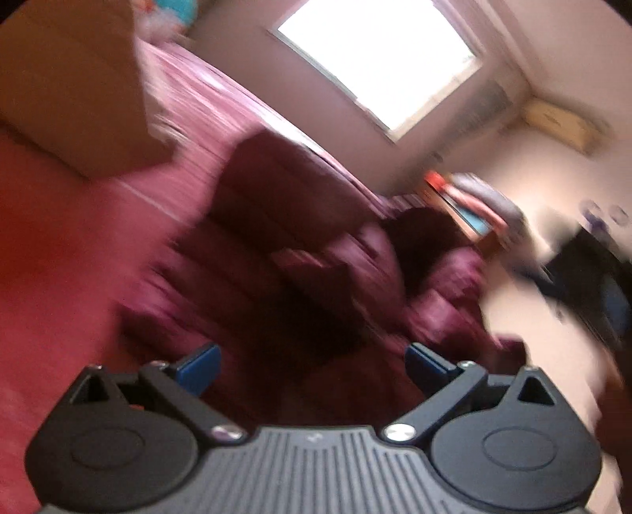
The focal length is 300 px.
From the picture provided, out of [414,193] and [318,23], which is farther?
[414,193]

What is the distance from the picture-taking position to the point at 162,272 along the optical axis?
0.634ft

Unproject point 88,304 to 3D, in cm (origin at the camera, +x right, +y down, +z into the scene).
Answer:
(-13.3, 1.5, 13.6)

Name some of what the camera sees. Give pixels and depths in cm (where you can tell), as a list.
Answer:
- bright window (379, 59)
- red bed (59, 253)
- wooden dresser (474, 213): 174.7 cm
- tan quilted cushion (75, 99)
- dark maroon puffy jacket (284, 253)

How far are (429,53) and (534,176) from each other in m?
1.321

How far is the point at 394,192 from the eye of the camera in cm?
253.4

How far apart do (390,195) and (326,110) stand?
950 millimetres

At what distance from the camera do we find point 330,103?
6.683ft

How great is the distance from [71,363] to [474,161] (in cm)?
289.2

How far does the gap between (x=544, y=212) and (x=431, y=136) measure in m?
1.172

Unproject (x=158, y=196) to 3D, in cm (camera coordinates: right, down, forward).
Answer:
(-15.1, -7.9, 25.0)

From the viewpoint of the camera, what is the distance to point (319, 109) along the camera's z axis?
81.25 inches

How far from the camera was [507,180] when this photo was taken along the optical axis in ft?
6.232

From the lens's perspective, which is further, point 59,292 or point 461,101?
point 461,101

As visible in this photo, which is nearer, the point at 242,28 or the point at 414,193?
the point at 242,28

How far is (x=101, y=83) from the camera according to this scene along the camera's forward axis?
140 mm

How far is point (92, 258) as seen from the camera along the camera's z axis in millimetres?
156

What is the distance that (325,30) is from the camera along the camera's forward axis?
168.6 centimetres
